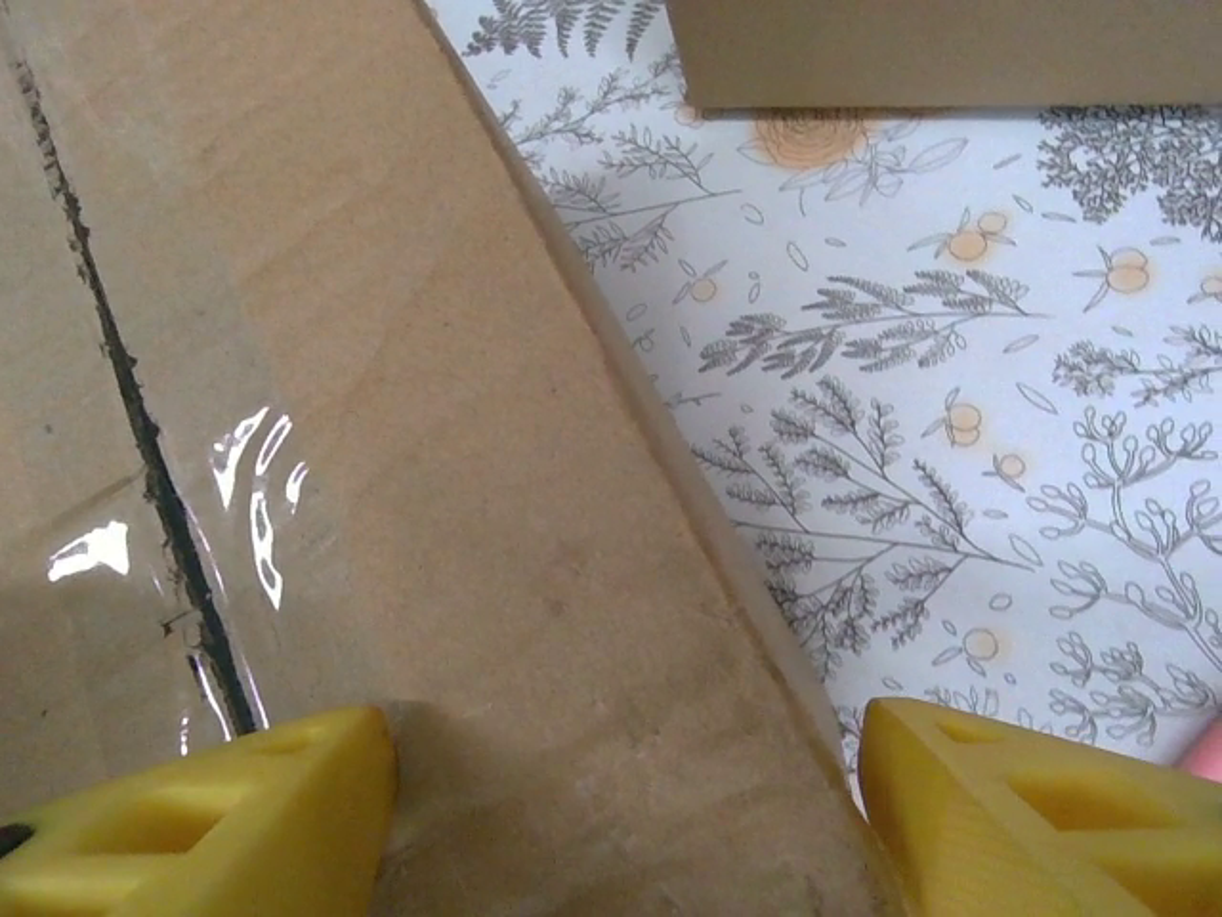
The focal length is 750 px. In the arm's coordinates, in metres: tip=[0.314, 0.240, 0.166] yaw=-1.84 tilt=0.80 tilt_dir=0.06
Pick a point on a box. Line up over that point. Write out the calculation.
Box: at (753, 52)
Spot straight below the gripper: (626, 742)
Offset right in the image ≈ 0.015 m
Offset up in the image ≈ 0.213 m
Image right, in the arm's axes = (cos(yaw), sin(yaw)) = (cos(-1.84), sin(-1.84)) = (-0.266, -0.964)
Image up, in the arm's axes = (-sin(yaw), cos(yaw)) = (0.964, -0.266)
Move = offset right × image right + offset up × image up = 0.015 × (-0.266, -0.964) + 0.213 × (0.964, -0.266) = (0.201, -0.071) m
New position = tip + move = (0.314, 0.240) + (0.201, -0.071) = (0.515, 0.169) m
Length of the move = √(0.201² + (-0.071)²) = 0.213 m
Lined up to begin with (within 0.02 m)? 0.213 ≥ 0.02, so no
